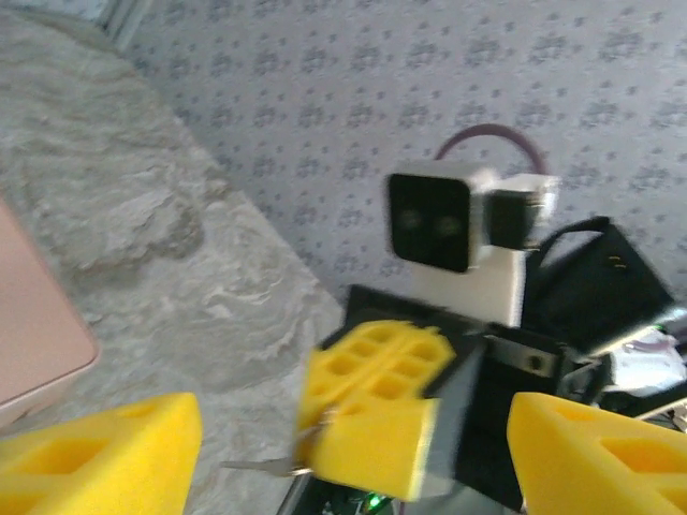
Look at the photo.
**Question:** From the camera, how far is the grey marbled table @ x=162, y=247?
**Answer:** 53.1 cm

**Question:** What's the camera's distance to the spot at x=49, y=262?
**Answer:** 41.4 cm

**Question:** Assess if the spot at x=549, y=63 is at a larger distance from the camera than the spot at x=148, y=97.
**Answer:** no

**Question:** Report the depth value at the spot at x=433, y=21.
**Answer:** 60.7 cm

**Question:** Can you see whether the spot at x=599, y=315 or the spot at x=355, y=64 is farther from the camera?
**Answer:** the spot at x=355, y=64

